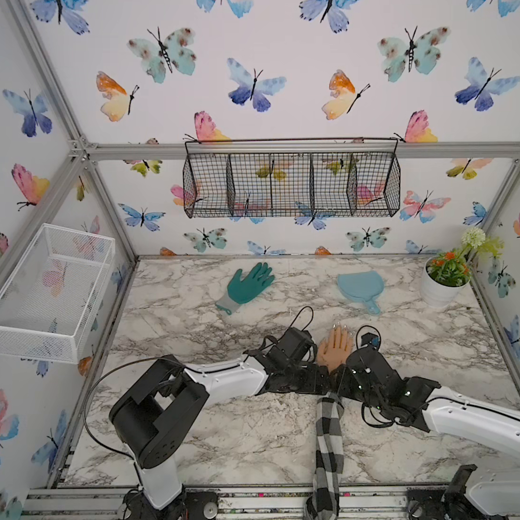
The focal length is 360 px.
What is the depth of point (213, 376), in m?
0.542
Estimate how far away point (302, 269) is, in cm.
120.4
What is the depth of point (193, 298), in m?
1.133
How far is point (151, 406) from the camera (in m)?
0.504
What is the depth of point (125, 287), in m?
1.213
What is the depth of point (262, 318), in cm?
107.3
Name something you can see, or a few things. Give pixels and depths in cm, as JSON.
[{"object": "green grey work glove", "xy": [240, 291], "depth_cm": 113.5}, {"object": "artificial green flowering plant", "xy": [444, 267], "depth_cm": 97.1}, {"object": "white plant pot", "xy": [446, 282], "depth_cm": 103.1}]
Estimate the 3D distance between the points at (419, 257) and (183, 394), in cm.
100.3
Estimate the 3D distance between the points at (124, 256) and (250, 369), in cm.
81.1
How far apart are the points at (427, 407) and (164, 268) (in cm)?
94.0
